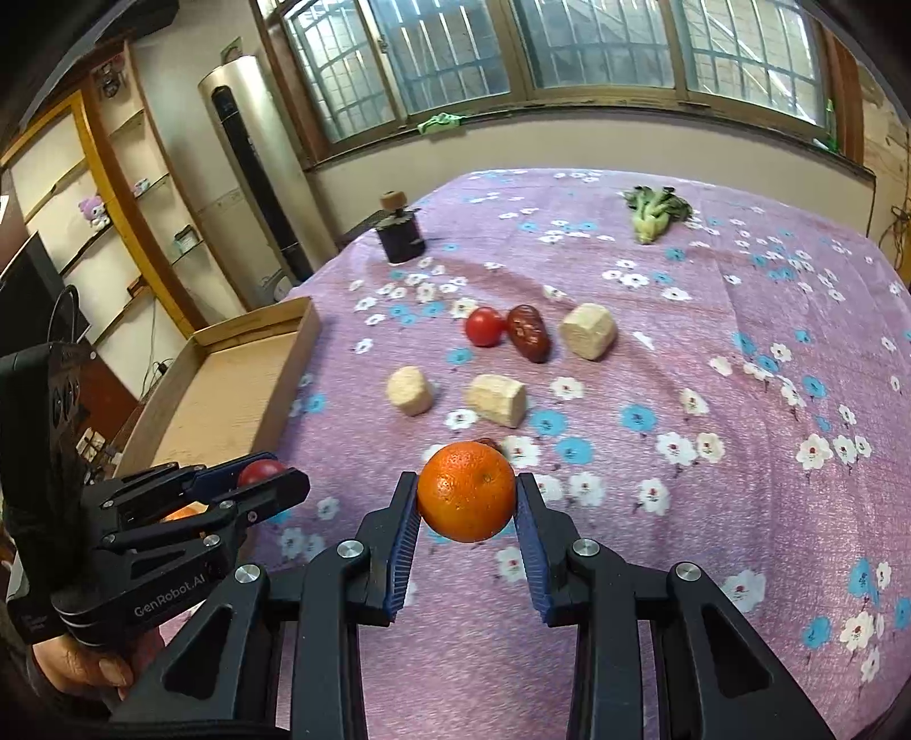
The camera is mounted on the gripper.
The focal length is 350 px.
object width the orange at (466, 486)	3.1cm
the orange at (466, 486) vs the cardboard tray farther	the cardboard tray
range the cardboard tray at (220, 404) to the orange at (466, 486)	33.2cm
